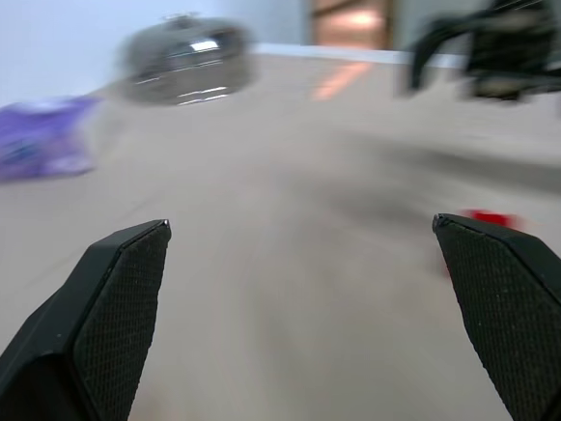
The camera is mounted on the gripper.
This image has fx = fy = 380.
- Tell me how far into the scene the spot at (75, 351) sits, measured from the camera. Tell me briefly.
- About 5.5 centimeters from the camera.
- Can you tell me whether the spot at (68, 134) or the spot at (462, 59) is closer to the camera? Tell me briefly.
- The spot at (462, 59) is nearer the lens.
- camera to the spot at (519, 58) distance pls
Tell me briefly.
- Estimated at 23.2 centimeters.
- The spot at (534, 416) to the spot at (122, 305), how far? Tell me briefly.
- It comes to 7.4 centimeters.
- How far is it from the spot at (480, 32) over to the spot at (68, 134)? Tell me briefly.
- It comes to 39.9 centimeters.
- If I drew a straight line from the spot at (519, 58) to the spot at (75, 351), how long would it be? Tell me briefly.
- About 27.3 centimeters.
